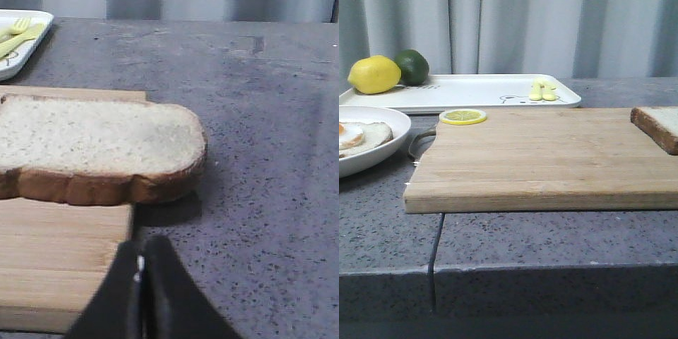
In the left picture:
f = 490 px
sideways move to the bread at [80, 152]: 4 cm left
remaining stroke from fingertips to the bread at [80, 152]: 16 cm
